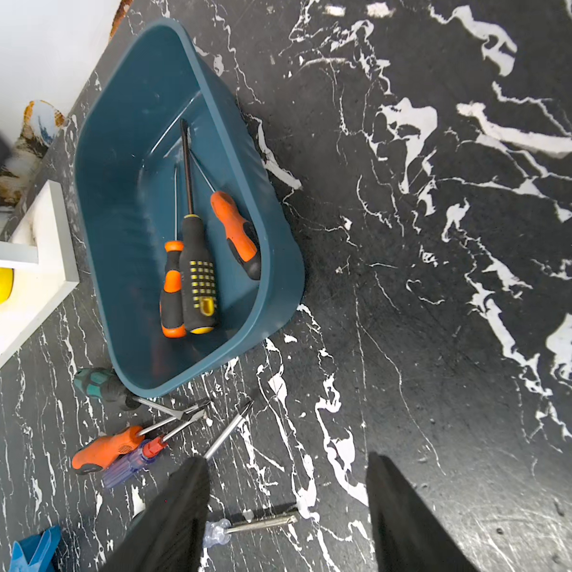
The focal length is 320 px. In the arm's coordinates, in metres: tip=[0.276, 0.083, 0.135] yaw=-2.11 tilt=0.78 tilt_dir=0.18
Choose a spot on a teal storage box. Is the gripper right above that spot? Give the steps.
Teal storage box: pixel (163, 86)
Going straight down, the gripper lands at: (397, 396)
Error right in the image ~ -0.189 m
Error up in the image ~ 0.239 m
Image right, in the arm's axes = (cos(yaw), sin(yaw)) = (cos(-2.11), sin(-2.11)) = (-0.513, -0.858)
Image up, in the arm's axes = (-sin(yaw), cos(yaw)) = (0.858, -0.513)
Move = error right * image right + error up * image up = -0.189 * (-0.513, -0.858) + 0.239 * (0.858, -0.513) = (0.302, 0.040) m
Target = tip + move = (0.276, 0.083) + (0.302, 0.040) = (0.578, 0.123) m
Length of the move = sqrt(0.302**2 + 0.040**2) = 0.305 m
Lined up (within 0.02 m)? 0.305 >= 0.02, so no
